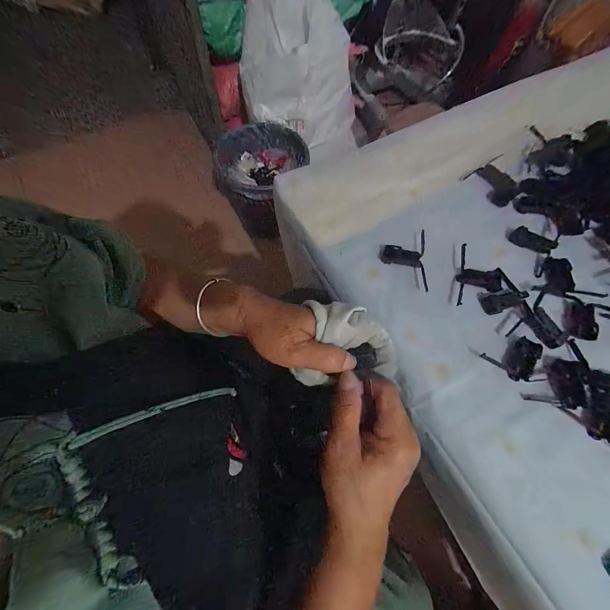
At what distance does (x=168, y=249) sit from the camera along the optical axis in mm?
1055

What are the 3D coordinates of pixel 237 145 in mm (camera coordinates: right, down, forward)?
(-216, -507, 886)

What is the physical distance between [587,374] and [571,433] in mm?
64

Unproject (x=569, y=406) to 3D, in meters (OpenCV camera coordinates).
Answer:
(0.265, 0.102, 0.278)

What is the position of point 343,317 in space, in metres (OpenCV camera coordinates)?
(0.030, 0.010, 0.215)

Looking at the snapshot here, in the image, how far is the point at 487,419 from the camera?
275 millimetres

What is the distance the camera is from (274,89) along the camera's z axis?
2.588 ft

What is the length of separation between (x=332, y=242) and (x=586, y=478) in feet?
1.126

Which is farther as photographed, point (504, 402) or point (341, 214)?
point (341, 214)

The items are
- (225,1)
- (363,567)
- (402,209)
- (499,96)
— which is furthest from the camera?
(225,1)

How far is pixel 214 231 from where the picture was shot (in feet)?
3.418

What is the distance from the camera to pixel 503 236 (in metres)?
0.369

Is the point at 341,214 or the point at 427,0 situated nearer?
the point at 341,214

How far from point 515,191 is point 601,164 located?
0.429ft

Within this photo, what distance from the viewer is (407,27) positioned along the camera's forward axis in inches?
40.47

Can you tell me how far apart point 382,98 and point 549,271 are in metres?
1.258

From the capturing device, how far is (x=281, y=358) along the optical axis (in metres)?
0.225

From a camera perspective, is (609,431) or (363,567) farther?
(609,431)

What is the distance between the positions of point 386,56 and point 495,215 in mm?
1123

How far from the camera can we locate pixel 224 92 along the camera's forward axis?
0.924 m

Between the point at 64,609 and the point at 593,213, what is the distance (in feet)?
2.028

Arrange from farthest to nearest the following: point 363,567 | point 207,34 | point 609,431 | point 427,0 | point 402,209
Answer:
point 427,0, point 207,34, point 402,209, point 609,431, point 363,567

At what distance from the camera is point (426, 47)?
43.13 inches
